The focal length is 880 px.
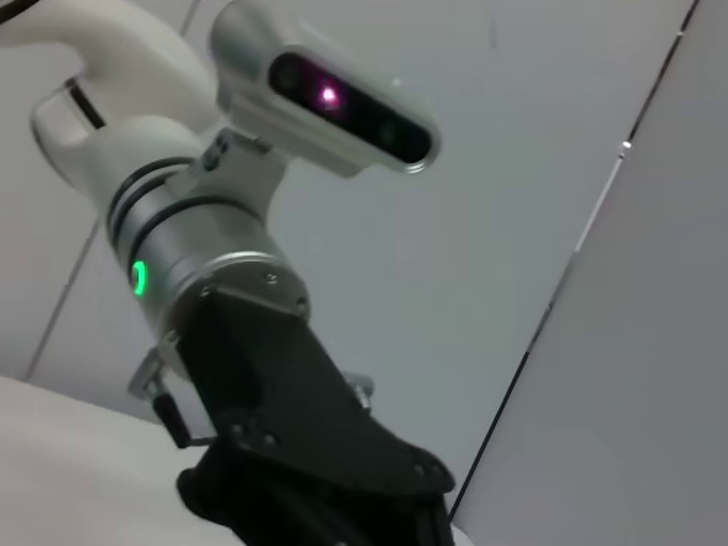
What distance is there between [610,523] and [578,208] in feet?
1.000

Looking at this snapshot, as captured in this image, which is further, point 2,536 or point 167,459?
point 167,459

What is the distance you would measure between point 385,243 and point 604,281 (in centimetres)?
20.8

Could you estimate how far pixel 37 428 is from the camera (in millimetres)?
668

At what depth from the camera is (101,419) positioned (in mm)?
742

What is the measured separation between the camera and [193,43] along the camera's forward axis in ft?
2.411

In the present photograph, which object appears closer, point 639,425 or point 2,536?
point 2,536

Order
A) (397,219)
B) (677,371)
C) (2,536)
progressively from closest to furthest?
(2,536)
(677,371)
(397,219)

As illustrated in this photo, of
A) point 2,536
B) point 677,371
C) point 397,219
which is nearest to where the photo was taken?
point 2,536

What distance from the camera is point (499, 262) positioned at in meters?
0.854

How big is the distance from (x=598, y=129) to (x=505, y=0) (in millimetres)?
155

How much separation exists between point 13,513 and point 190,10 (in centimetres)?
40.9

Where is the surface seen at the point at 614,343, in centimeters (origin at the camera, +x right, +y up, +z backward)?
(22.3, -6.3, -77.8)

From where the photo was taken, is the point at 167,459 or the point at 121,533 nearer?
the point at 121,533

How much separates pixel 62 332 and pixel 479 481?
1.366 feet

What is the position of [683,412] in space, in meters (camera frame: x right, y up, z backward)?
(0.251, -0.110, -0.688)

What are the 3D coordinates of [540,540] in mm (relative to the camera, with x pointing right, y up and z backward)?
(155, -234, -773)

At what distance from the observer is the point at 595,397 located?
776 millimetres

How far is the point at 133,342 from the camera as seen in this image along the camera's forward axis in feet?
2.566

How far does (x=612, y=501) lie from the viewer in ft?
2.363

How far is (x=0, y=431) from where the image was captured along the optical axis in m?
0.638

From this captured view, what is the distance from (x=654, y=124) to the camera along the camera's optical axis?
833 millimetres

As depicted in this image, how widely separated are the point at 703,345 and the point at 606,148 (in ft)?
0.797
